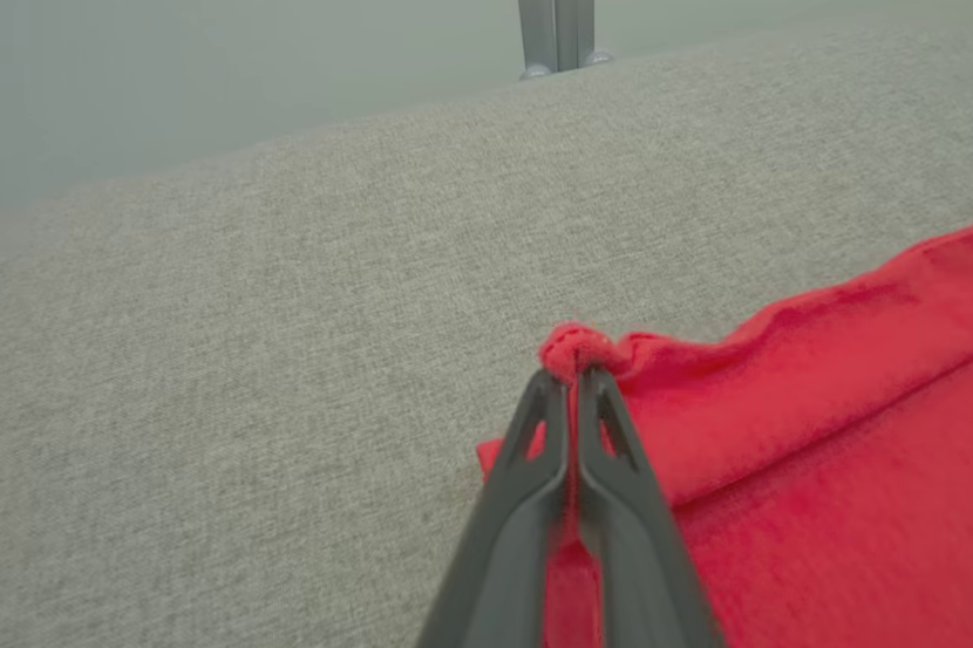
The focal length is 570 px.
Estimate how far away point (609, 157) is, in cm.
22.1
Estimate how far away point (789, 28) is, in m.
0.302
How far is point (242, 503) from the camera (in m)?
0.136
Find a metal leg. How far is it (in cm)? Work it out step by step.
Pixel: (555, 11)
Opposite edges: (519, 14), (593, 13)
Apparent size = √((593 - 519)² + (14 - 13)²) = 74 px
Actual size ≈ 7.3 cm
Distance = focal length × actual size / apparent size = 570 × 7.3 / 74 = 56.2 cm
